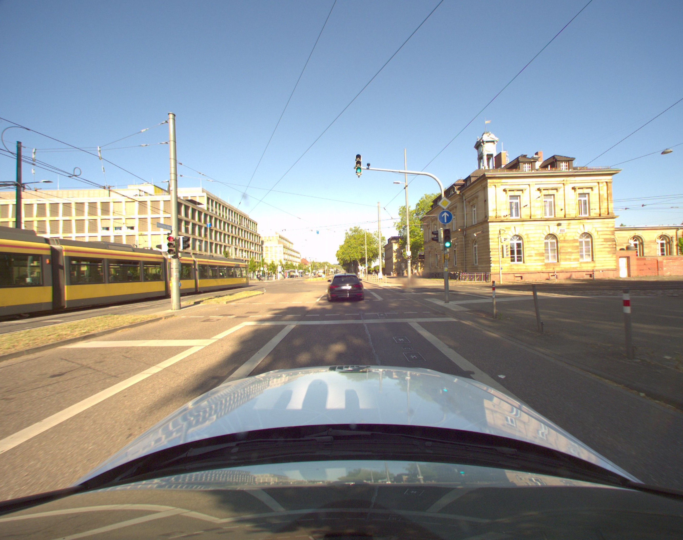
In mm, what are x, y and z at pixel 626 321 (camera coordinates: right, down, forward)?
(6819, 1267, 6214)

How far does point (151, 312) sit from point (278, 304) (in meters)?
5.12

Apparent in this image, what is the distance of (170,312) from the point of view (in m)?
10.6

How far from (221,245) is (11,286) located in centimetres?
7377

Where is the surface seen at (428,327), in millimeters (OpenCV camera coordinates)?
(2147, 1538, 6720)

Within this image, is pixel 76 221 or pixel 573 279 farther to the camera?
pixel 76 221

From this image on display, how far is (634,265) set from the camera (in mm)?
24963

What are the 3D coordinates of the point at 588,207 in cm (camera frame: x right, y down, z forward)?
(2370, -593, 2503)

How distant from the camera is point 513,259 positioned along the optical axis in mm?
28597

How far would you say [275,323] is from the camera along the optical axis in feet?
25.3

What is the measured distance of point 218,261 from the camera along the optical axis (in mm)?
25000

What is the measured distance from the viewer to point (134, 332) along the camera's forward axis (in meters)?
6.84

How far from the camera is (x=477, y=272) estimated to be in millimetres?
24560

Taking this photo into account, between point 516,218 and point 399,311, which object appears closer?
point 399,311

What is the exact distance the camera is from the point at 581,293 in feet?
41.4

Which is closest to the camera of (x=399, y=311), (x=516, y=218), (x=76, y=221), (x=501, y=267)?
(x=399, y=311)

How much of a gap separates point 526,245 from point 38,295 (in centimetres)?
3325

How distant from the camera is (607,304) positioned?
845 centimetres

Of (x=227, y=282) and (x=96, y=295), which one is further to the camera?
(x=227, y=282)

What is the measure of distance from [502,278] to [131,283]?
2907 cm

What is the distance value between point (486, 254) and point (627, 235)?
64.7ft

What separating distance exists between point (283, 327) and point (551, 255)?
28273 millimetres

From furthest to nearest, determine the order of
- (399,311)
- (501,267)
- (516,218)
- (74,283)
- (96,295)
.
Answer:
(516,218) > (501,267) > (96,295) > (74,283) > (399,311)
